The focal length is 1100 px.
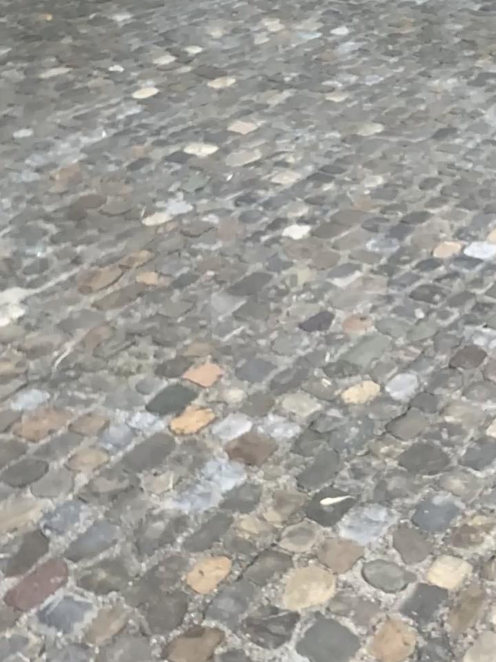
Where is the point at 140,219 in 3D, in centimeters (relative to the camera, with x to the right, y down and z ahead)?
(-33, -34, 343)

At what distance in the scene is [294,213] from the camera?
3.42 meters

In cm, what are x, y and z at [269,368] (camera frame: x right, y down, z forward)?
(5, 9, 264)

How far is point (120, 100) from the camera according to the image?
444 cm

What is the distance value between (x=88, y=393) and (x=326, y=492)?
2.12 ft

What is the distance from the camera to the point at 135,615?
195 cm

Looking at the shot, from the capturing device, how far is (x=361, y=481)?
2.26m

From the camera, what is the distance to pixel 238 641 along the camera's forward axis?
1.89 meters

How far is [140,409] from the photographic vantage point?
2.51 metres

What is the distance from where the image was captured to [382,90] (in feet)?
14.6

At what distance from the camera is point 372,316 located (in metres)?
2.85

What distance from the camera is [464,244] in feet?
10.5

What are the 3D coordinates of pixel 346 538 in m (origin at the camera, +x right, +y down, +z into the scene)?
(0.19, 0.40, 2.12)
